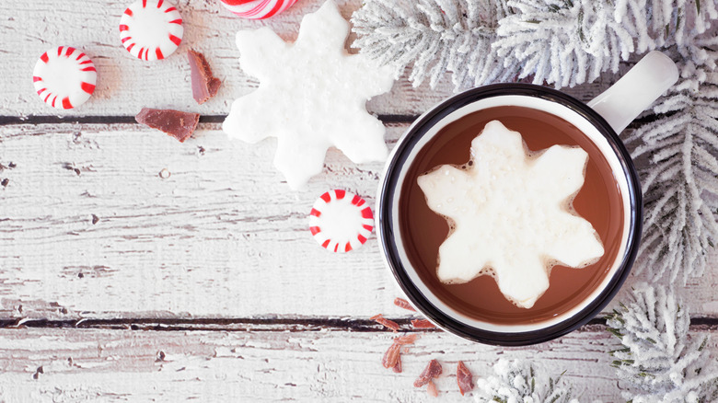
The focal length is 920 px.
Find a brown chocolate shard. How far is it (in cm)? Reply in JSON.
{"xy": [169, 121], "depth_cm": 34.4}
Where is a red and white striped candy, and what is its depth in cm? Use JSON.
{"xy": [341, 221], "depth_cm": 34.1}
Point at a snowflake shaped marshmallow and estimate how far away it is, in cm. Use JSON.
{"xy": [512, 214], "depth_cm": 31.8}
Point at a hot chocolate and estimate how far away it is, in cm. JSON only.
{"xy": [584, 203], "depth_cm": 32.5}
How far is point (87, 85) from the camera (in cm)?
34.3
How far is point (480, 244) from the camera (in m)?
0.321
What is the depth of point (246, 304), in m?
0.350
